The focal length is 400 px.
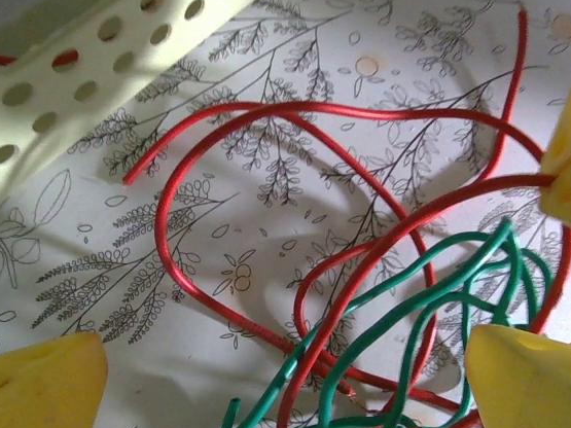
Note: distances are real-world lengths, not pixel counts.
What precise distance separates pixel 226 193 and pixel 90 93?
0.05 meters

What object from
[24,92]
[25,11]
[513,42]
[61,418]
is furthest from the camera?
[513,42]

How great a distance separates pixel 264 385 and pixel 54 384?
66mm

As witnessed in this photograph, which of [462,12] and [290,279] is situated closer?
[290,279]

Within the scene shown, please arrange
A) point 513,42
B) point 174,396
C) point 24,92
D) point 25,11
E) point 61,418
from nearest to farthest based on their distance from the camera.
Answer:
point 61,418 < point 24,92 < point 174,396 < point 25,11 < point 513,42

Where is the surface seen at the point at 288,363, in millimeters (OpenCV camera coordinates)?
(1, 43, 116)

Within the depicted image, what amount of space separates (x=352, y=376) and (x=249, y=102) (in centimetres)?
10.0

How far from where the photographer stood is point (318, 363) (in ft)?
0.42

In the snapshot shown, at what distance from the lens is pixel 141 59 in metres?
0.13

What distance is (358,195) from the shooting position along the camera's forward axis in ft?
0.47

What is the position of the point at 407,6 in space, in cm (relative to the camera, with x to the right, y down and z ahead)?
(5.2, -8.8, 16.7)

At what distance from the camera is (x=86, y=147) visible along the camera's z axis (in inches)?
5.39

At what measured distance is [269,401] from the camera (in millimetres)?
116

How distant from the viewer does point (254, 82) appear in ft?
0.49

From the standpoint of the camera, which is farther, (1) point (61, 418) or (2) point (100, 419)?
(2) point (100, 419)

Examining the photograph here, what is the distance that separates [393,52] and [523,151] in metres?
0.06

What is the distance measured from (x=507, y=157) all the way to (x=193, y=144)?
0.12 metres

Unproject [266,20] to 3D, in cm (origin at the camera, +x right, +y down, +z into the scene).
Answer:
(-0.7, -7.8, 15.8)

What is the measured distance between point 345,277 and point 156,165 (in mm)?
75

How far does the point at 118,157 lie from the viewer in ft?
0.45

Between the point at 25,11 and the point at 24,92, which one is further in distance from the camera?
the point at 25,11

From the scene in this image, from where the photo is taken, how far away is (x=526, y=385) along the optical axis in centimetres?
7.2

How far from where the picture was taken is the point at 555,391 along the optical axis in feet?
0.21
